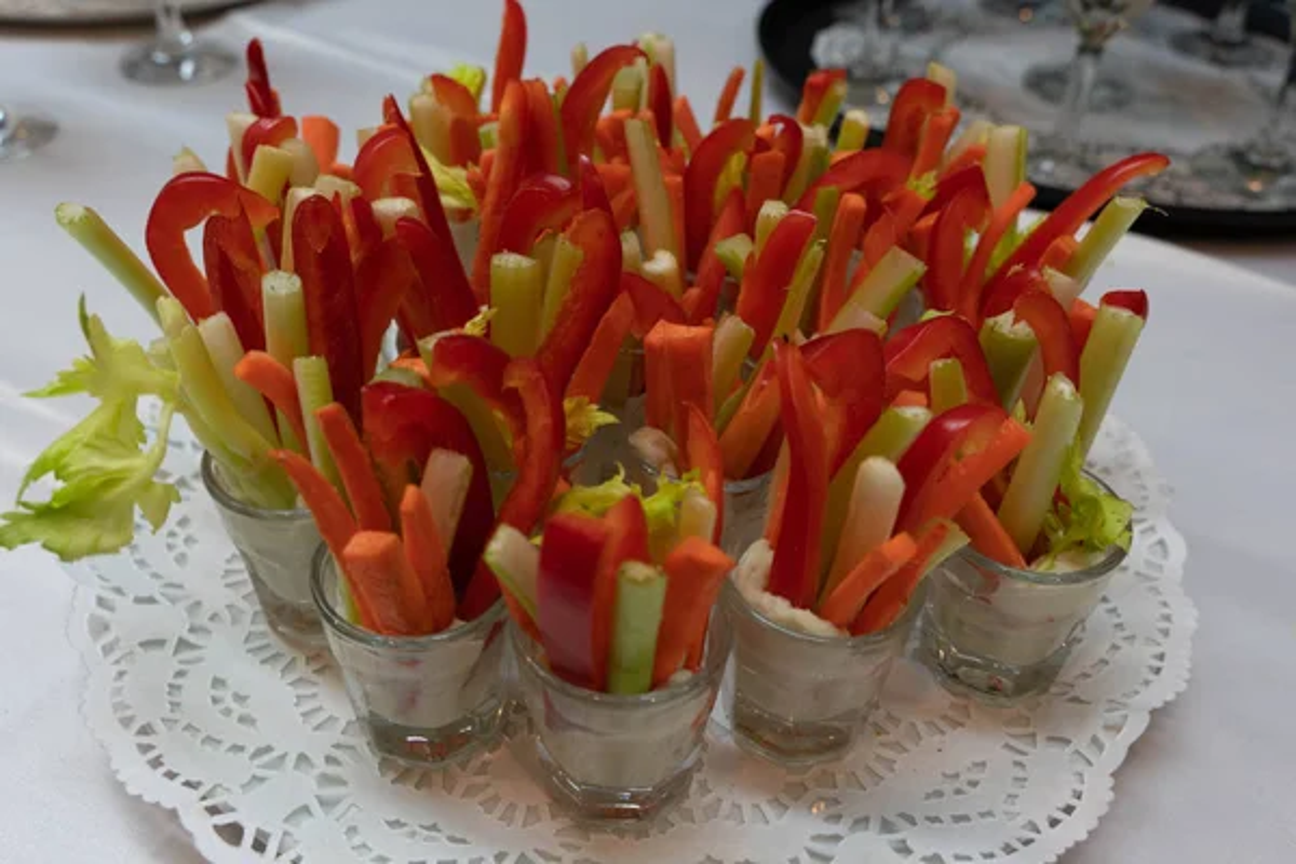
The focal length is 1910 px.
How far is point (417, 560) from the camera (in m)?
0.475
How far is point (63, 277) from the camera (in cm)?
73.3
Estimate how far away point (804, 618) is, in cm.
49.4
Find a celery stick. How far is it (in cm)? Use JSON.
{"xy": [1042, 463], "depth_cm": 51.4}
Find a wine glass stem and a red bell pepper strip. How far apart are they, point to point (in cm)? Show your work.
Wine glass stem: at (1078, 89), depth ≈ 88.1 cm
Red bell pepper strip: at (800, 482), depth ≈ 48.9 cm
Offset in the image plane ≈ 23.5 cm
Depth offset = 88.1 − 48.9 = 39.2 cm
Total distance = √(offset in the image plane² + depth offset²) = √(23.5² + 39.2²) = 45.7 cm
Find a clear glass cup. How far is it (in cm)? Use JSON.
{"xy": [616, 735], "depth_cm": 48.3}
